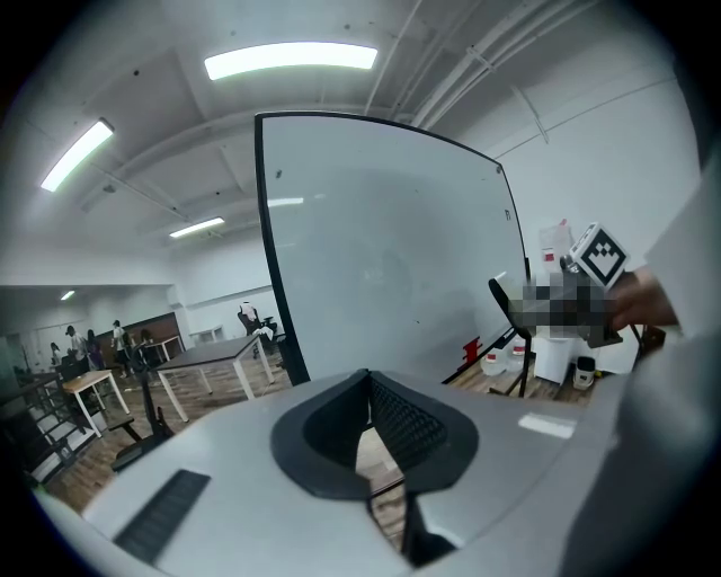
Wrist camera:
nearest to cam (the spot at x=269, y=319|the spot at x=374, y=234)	The spot at x=374, y=234.
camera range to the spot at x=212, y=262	3.607m.
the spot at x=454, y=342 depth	0.520m.
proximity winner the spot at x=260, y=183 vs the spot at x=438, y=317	The spot at x=260, y=183.
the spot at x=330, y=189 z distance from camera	0.369m.
